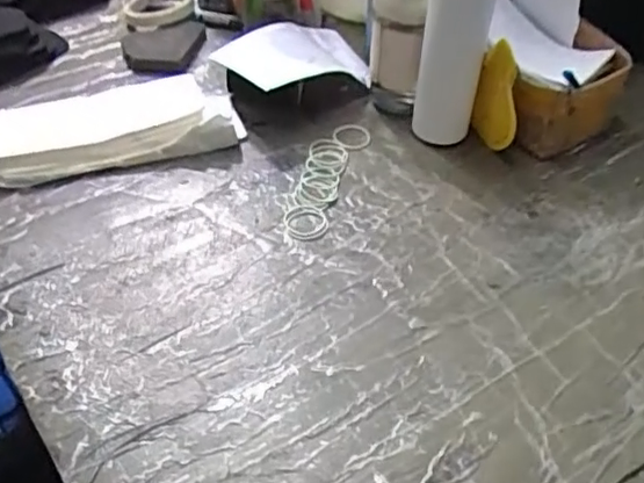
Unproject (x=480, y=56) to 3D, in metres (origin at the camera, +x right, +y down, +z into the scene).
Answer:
(0.172, -0.200, 0.733)

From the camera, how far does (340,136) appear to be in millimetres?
769

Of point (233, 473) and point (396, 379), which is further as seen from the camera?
point (396, 379)

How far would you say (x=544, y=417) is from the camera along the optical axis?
53.4cm

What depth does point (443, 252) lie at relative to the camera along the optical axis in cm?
65.6

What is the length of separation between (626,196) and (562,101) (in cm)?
12.3

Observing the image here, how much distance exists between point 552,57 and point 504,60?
4.12 inches

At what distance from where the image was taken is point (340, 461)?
508 millimetres

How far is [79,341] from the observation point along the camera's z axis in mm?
576

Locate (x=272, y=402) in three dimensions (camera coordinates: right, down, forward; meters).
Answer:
(-0.040, 0.130, 0.542)

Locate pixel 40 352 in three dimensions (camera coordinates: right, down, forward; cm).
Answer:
(-23.3, 9.2, 56.4)

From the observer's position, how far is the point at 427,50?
73.5 cm

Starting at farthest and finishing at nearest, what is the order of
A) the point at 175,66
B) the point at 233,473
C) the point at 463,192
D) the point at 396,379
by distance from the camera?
1. the point at 175,66
2. the point at 463,192
3. the point at 396,379
4. the point at 233,473

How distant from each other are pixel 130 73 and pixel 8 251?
29.4 centimetres

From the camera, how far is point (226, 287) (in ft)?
2.04

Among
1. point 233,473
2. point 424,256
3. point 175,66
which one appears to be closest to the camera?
point 233,473

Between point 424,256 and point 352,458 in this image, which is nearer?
point 352,458

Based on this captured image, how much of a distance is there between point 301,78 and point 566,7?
1.079 ft

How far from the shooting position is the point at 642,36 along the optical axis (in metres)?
0.90

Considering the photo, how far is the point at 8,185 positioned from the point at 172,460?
350mm

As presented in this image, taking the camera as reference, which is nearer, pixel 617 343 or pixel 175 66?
pixel 617 343

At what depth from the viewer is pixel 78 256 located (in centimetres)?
64.4

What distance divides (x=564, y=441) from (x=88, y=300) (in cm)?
42.1
